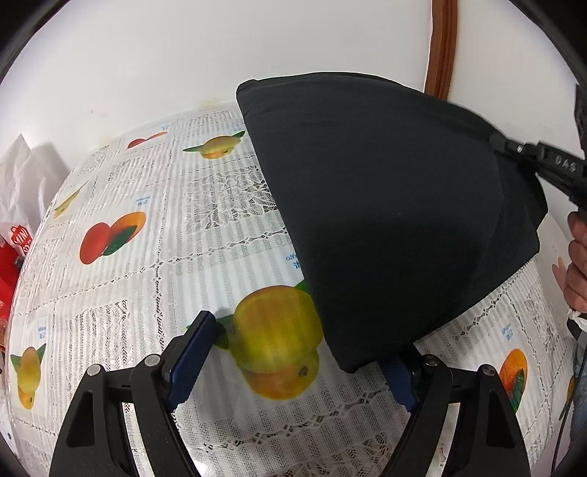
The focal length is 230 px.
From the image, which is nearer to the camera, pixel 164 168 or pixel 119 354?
pixel 119 354

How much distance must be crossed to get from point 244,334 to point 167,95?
0.491 m

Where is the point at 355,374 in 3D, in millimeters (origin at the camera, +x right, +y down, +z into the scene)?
(36, 66, 108)

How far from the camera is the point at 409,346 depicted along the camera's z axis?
0.075m

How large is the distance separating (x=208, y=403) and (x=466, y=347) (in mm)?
163

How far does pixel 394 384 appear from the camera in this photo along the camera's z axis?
0.243 feet

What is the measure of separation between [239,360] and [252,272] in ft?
0.194

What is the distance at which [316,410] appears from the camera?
0.096 meters

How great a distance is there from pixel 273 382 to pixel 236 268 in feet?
0.261

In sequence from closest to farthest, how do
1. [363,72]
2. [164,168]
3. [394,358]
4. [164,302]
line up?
[394,358] → [164,302] → [164,168] → [363,72]

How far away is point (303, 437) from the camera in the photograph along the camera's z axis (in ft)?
0.283

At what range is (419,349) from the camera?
0.112 meters

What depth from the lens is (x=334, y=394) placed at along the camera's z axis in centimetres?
10.1

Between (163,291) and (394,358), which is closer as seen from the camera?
(394,358)

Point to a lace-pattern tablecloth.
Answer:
(154, 264)

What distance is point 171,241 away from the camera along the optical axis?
0.552ft

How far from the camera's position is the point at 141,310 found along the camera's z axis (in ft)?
0.426

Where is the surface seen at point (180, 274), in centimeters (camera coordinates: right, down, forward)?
(-7.9, 1.4, 14.9)
